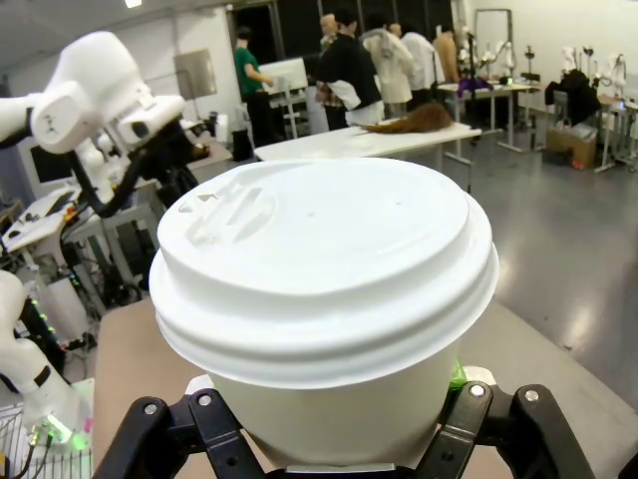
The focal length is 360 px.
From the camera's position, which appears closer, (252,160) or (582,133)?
(582,133)

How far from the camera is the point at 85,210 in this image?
6.671ft

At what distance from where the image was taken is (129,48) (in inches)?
191.33

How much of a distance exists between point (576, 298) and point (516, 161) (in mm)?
2499

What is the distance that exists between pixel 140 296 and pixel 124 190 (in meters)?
2.12

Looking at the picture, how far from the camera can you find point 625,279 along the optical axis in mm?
1741

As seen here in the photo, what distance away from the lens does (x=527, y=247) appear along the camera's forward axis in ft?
7.36

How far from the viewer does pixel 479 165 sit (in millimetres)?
3692

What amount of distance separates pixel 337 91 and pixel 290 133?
2271 mm

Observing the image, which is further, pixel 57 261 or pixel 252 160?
pixel 252 160

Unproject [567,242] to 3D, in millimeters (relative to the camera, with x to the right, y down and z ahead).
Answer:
(1797, -32, 2204)

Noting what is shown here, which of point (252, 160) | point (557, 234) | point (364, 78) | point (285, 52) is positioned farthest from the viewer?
point (285, 52)

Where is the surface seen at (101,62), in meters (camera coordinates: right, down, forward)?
(-0.280, -0.237, 0.362)

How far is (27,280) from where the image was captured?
6.031 ft

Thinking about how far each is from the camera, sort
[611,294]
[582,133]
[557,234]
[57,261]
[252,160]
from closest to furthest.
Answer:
[611,294]
[57,261]
[557,234]
[582,133]
[252,160]

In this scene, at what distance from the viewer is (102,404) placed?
1.918 feet

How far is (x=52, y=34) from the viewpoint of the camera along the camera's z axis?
3.57 meters

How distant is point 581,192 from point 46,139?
152.27 inches

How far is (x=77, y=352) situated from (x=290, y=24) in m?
6.18

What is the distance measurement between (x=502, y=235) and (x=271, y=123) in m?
3.11

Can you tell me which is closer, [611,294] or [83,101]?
[83,101]

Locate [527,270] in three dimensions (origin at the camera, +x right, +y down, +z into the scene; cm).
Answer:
(131.6, 14.8, 203.6)

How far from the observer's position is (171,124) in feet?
1.42
